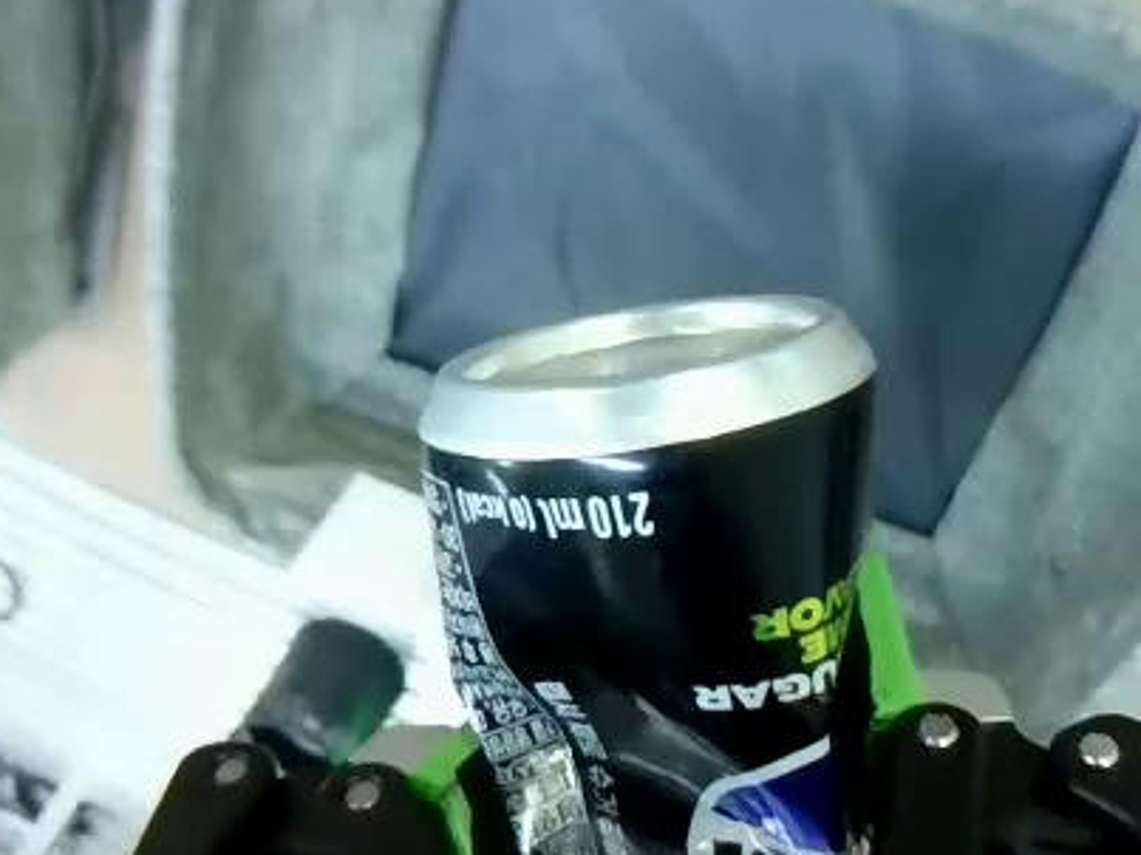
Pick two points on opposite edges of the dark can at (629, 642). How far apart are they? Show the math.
Real span: about 4.8 cm
Edge pixels: (448, 642), (864, 642)
Apparent span = 864 - 448 = 416 px
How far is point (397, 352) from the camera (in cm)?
35.3
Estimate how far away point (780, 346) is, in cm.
10.5
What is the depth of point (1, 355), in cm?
29.5
